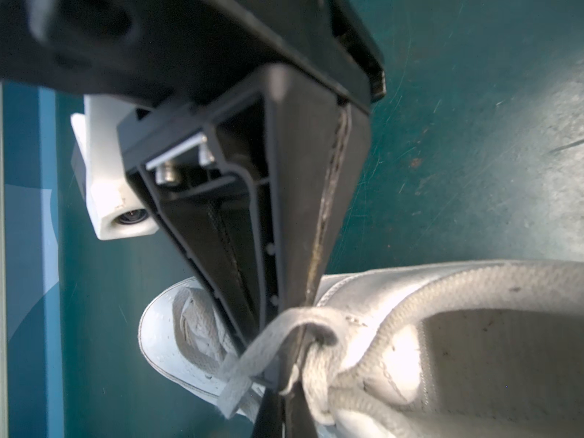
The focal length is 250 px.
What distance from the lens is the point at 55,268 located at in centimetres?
31.6

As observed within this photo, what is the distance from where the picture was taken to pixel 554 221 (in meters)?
0.143

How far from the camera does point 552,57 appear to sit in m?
0.151

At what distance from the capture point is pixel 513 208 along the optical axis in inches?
5.90

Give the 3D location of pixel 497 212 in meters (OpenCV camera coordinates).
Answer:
(0.124, -0.003, 0.153)

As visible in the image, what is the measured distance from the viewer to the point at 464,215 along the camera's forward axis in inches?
6.24

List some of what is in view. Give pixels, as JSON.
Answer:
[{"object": "lace", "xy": [267, 333]}]

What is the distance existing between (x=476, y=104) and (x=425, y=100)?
1.15 inches

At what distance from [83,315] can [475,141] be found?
434 mm

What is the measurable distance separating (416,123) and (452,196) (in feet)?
0.170

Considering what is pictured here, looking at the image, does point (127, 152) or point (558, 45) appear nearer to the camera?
point (127, 152)

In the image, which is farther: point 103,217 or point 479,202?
point 479,202

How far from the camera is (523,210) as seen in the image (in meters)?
0.148

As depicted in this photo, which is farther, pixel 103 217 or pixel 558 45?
pixel 558 45

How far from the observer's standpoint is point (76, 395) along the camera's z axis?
0.963 feet

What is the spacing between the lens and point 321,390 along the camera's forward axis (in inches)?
3.22

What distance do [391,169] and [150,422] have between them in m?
0.332

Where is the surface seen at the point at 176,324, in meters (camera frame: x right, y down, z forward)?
(-0.080, 0.069, 0.165)
